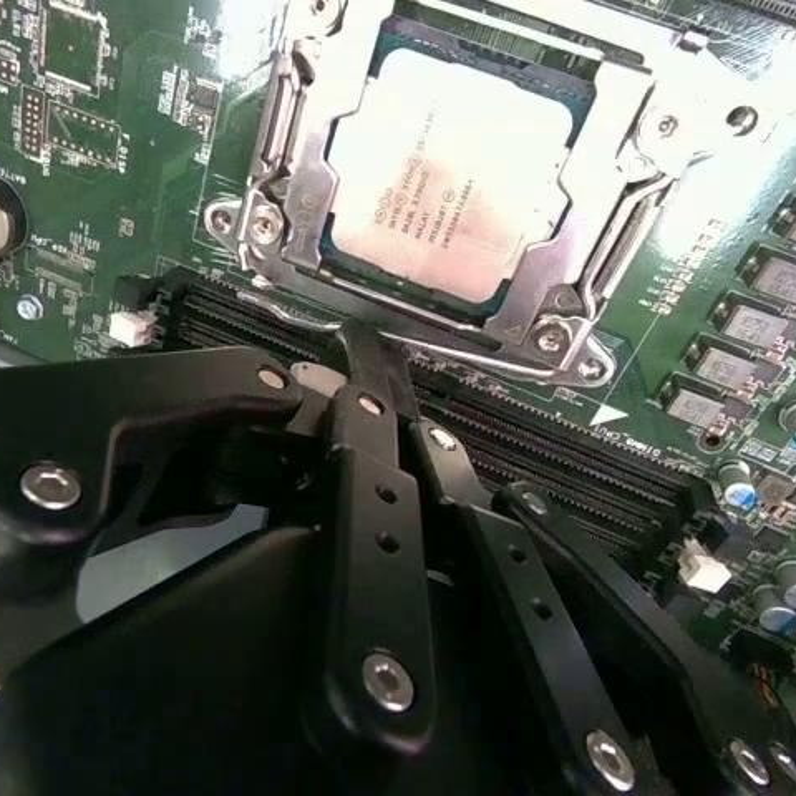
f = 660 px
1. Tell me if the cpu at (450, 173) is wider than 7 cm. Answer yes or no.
No.
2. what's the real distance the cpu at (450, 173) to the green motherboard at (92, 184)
9.3 cm.
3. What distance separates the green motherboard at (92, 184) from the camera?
16.9 cm.
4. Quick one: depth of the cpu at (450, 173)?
13.4 cm.
